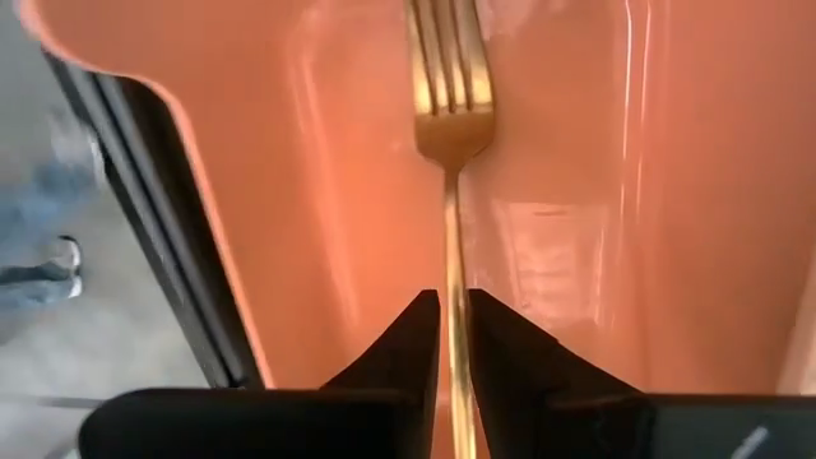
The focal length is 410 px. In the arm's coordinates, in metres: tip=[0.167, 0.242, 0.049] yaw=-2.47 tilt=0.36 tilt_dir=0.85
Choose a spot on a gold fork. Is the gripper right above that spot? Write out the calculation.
Gold fork: pixel (454, 121)
Going straight down, the gripper lands at: (488, 228)
Gap right in the image ≈ -0.011 m
Gap up in the image ≈ 0.041 m
Image right, in the arm's axes = (cos(yaw), sin(yaw)) = (cos(-2.47), sin(-2.47)) = (-0.783, -0.622)
Image up, in the arm's axes = (-sin(yaw), cos(yaw)) = (0.622, -0.783)
Move = gap right × image right + gap up × image up = -0.011 × (-0.783, -0.622) + 0.041 × (0.622, -0.783) = (0.034, -0.025) m
Goal = tip + move = (0.167, 0.242) + (0.034, -0.025) = (0.201, 0.217) m
Length of the move = √(0.034² + (-0.025)²) = 0.042 m
Lined up (within 0.02 m)? 0.042 ≥ 0.02, so no
